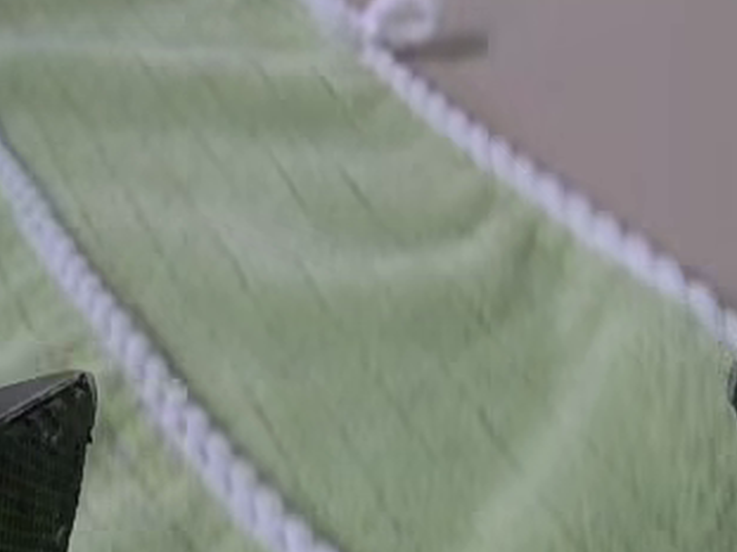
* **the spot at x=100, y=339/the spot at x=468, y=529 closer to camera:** the spot at x=468, y=529
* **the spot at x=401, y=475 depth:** 17.3 centimetres
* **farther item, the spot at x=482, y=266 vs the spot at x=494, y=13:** the spot at x=494, y=13
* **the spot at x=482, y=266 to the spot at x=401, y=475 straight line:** 5.4 centimetres
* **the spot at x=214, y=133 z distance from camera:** 25.9 centimetres
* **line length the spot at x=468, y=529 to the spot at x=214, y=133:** 14.2 centimetres
